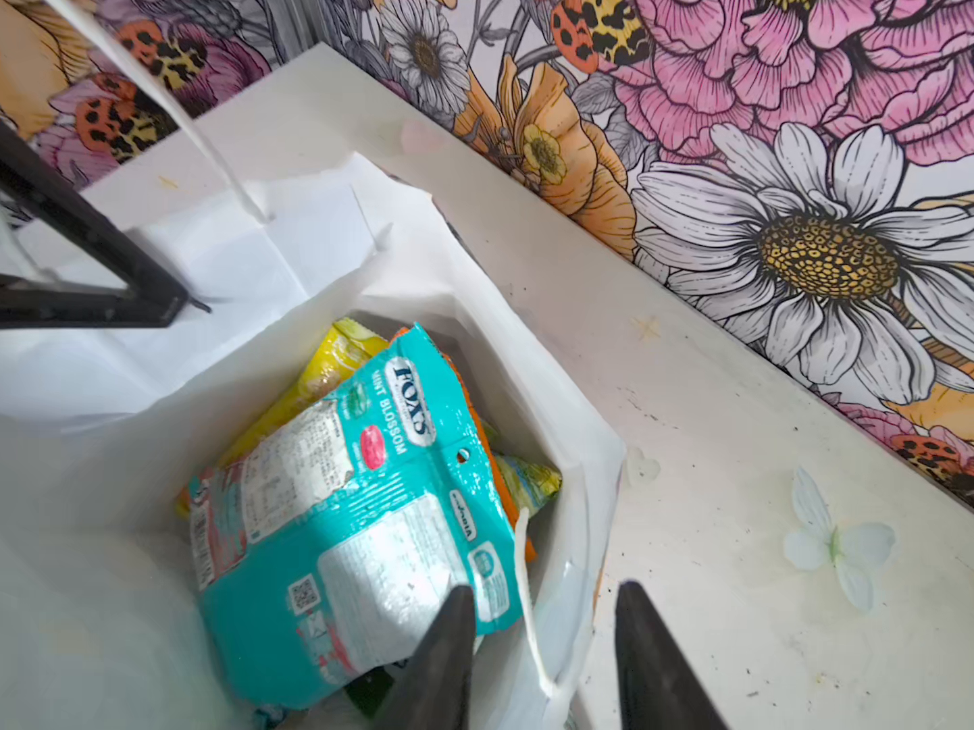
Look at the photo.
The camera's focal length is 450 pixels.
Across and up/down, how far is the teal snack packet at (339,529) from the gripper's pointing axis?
94 millimeters left, then 73 millimeters down
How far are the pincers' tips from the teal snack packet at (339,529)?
146 millimeters
